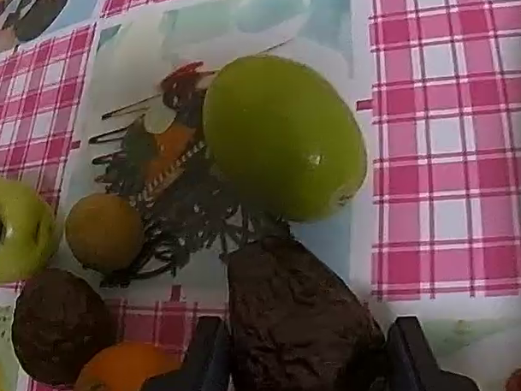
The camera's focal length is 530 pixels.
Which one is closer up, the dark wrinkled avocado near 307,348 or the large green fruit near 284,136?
Closer: the dark wrinkled avocado

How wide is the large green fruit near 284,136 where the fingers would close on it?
Maybe 4.9 centimeters.

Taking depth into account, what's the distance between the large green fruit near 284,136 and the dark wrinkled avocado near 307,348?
5.2 centimeters

